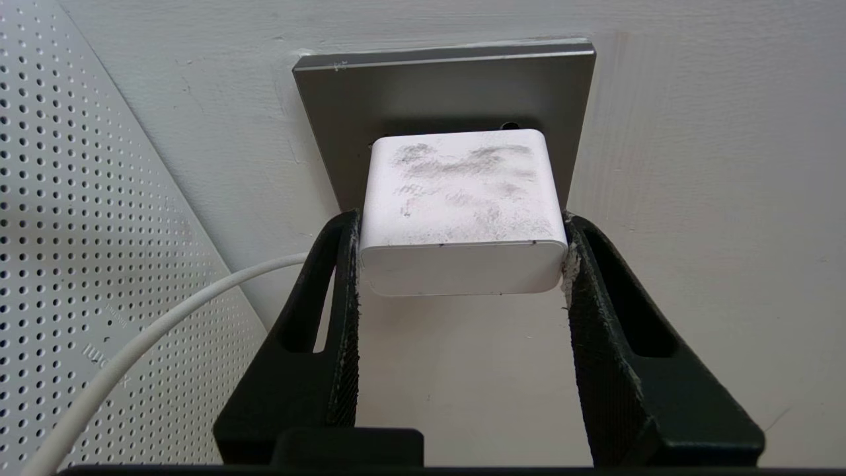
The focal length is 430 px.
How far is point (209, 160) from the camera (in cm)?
16.6
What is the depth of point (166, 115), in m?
0.151
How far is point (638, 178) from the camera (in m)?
0.157
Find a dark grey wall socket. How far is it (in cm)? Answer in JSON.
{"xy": [442, 86], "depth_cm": 12.7}
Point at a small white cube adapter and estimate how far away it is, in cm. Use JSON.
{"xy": [462, 212], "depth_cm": 12.0}
